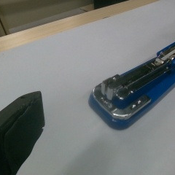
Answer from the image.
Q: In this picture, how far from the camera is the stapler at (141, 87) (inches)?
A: 6.7 in from the camera.
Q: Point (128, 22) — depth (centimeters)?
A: Close to 33.8 cm.
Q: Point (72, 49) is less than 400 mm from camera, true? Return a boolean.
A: true
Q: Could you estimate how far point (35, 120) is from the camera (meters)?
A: Around 0.084 m.
